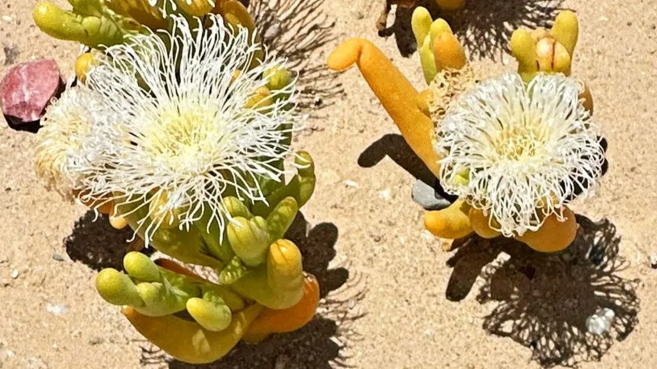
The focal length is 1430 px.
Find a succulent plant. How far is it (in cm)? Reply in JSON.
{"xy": [493, 131], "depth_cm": 25.9}
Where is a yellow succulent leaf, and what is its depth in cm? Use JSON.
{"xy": [389, 94], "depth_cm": 28.1}
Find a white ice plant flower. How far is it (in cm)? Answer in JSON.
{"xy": [187, 123], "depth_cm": 25.9}
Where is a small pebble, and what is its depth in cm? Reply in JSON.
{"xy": [428, 196], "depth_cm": 29.8}
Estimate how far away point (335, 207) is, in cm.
30.3
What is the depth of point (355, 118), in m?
0.309
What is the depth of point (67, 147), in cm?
26.8
